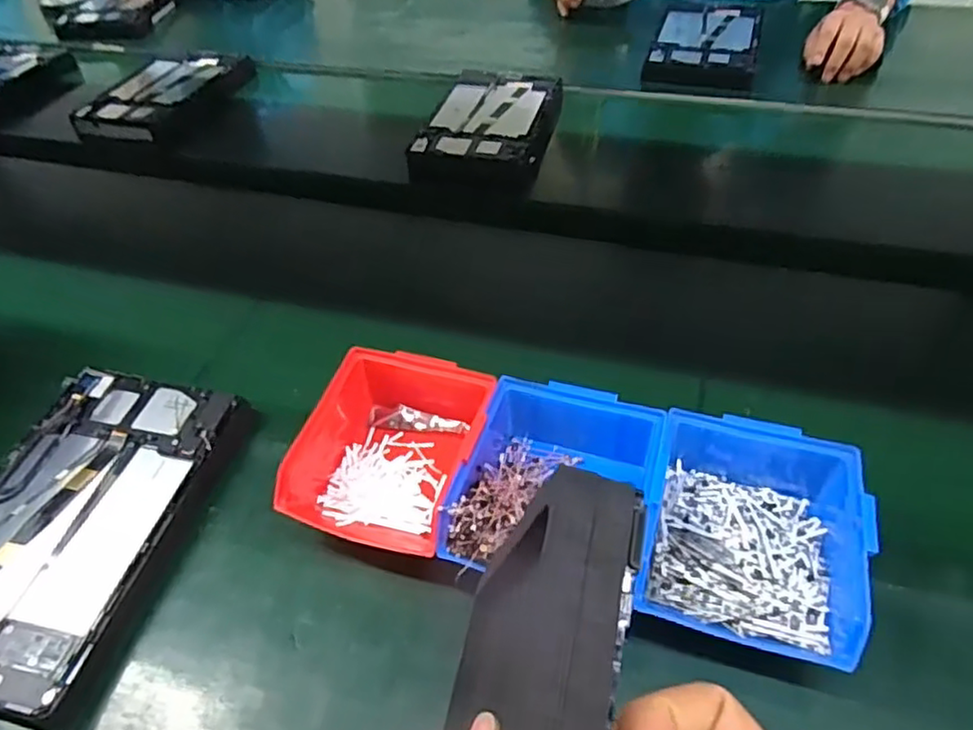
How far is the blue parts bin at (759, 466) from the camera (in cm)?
42.2
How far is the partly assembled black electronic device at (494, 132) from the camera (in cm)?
87.4
